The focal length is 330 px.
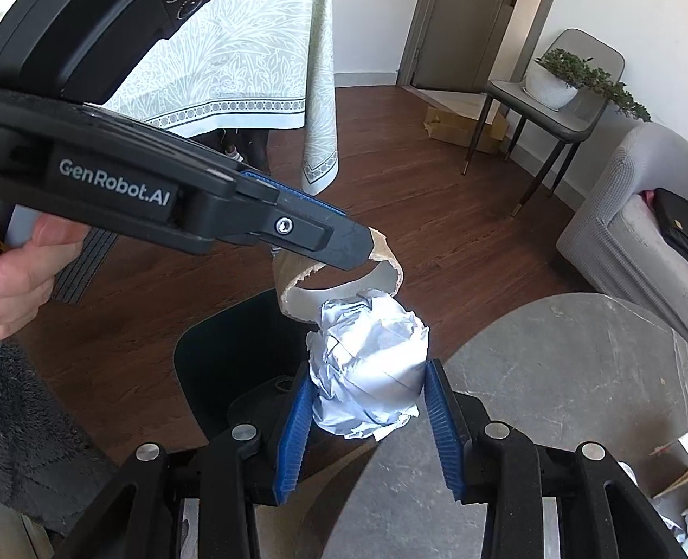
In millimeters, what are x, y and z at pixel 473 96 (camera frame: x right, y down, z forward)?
(979, -1433, 2172)

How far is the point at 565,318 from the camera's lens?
0.206 metres

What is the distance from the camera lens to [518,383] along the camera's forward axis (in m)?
0.170

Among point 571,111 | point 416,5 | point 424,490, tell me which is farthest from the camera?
point 416,5

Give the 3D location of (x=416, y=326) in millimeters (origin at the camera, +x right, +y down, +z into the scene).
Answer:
(25, 17, 115)

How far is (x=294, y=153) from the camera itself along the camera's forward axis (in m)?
1.223

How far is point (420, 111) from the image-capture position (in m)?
1.711

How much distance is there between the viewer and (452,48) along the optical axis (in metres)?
1.851

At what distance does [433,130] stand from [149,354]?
1.499m

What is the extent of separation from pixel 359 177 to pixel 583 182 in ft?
3.476

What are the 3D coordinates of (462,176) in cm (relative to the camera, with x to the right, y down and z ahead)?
(49.6, -43.8, 129.8)

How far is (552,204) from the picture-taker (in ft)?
4.297

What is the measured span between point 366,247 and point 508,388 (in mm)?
120

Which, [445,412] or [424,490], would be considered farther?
[424,490]

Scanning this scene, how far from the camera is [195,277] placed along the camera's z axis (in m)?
0.804

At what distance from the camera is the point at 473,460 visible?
6.8 cm

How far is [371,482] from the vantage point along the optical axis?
0.130m

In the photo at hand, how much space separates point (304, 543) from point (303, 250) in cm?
47.7

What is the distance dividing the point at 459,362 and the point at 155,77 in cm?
47.6

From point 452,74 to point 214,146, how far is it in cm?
190.5

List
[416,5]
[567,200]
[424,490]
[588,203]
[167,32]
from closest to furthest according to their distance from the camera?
[167,32] → [424,490] → [588,203] → [567,200] → [416,5]

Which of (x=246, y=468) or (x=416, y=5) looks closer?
(x=246, y=468)

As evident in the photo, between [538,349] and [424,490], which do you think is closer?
[424,490]
